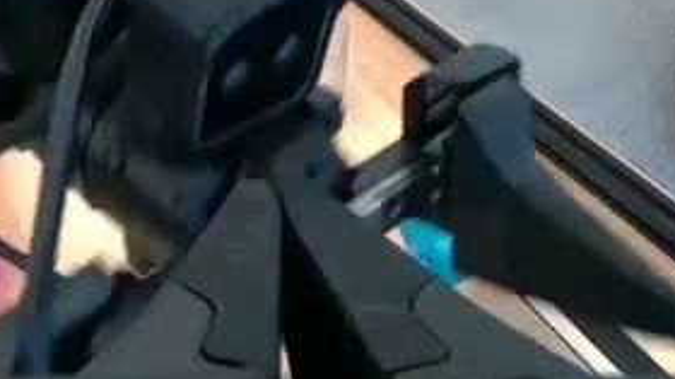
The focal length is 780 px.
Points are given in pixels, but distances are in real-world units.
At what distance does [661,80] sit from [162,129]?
68.09 inches

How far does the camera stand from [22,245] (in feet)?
1.80

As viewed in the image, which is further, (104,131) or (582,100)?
(582,100)

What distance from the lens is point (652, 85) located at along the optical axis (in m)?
1.76

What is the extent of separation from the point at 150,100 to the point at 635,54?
5.843 ft

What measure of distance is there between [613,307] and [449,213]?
5.0cm

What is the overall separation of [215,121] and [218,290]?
13.1 centimetres

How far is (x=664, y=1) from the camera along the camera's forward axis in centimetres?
194.3

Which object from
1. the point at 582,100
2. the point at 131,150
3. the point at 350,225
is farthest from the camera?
the point at 582,100

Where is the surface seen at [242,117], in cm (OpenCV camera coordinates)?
(-2.6, -1.9, 20.8)

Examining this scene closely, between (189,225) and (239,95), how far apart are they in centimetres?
3.8

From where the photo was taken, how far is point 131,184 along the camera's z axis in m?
0.21

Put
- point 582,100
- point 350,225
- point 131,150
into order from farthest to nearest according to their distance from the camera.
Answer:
1. point 582,100
2. point 131,150
3. point 350,225

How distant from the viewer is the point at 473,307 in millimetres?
74

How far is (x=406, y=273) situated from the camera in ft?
0.27

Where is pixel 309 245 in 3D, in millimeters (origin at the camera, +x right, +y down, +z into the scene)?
(-3, 6, 85)

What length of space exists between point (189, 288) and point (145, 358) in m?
0.01

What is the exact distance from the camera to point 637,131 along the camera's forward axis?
167.7cm

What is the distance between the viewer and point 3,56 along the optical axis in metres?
0.24

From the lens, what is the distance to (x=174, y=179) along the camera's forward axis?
0.685 feet

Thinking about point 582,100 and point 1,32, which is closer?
point 1,32

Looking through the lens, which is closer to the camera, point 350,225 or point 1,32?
point 350,225

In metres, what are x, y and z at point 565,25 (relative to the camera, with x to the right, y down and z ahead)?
(0.518, -0.386, 1.915)
